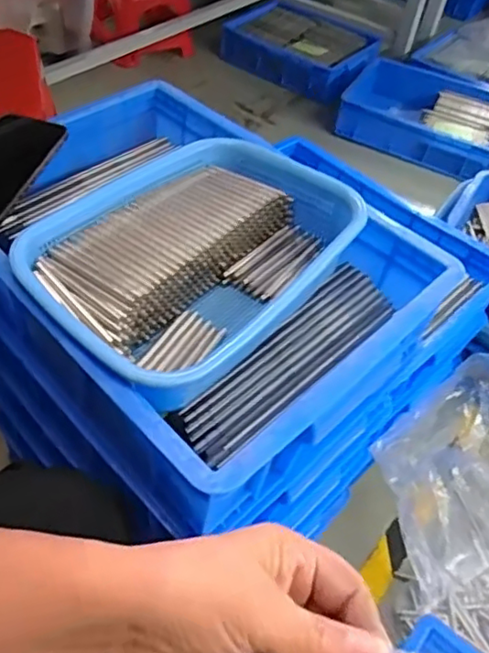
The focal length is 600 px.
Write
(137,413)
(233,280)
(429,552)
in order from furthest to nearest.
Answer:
(429,552) → (233,280) → (137,413)

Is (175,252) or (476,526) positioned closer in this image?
(175,252)

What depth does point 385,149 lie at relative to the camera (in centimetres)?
150.7

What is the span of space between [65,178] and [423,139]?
42.36 inches

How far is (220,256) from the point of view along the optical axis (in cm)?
54.2

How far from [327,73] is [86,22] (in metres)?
0.774

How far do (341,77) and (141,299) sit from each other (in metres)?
1.355

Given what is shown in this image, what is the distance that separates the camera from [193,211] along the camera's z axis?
54.6cm

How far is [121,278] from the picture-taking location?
479mm

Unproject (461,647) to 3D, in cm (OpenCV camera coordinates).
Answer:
(23.4, 34.6, 72.8)

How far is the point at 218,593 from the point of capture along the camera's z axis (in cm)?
28.6

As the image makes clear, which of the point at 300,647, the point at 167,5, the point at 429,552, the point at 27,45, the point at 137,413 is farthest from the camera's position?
the point at 167,5

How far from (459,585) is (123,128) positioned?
0.720 metres

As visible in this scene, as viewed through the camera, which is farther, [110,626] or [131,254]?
[131,254]

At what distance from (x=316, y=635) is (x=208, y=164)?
43.6cm

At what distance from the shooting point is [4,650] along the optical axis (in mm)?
301

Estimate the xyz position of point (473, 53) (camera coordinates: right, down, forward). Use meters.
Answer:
(0.675, -0.811, 1.770)

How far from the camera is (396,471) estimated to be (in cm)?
86.6

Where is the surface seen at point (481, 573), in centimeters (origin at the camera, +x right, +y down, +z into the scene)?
(30.5, 31.8, 86.2)

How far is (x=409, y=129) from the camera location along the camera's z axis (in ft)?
4.791

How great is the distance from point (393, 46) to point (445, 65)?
0.171m

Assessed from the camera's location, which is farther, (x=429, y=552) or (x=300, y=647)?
(x=429, y=552)

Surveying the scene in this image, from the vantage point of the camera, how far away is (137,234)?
0.519 metres
